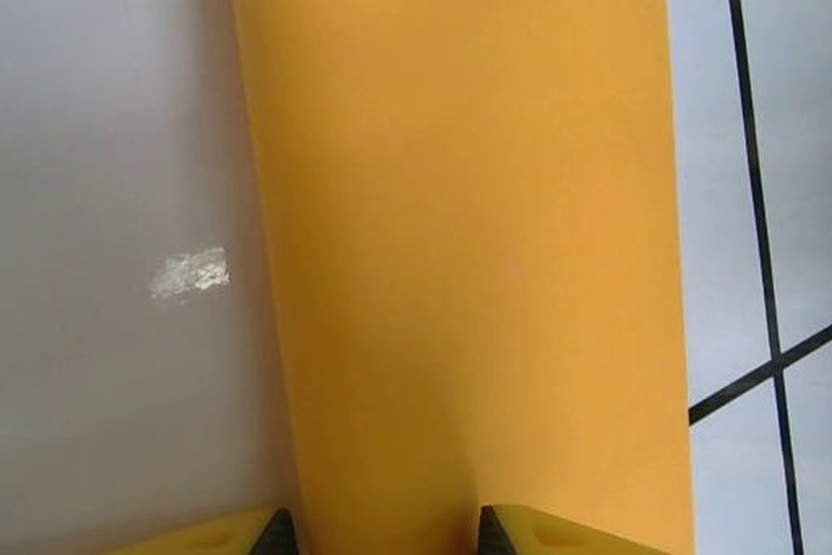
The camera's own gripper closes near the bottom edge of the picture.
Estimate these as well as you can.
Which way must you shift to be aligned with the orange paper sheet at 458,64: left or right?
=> right
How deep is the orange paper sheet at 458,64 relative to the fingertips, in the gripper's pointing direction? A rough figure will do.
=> approximately 3 cm
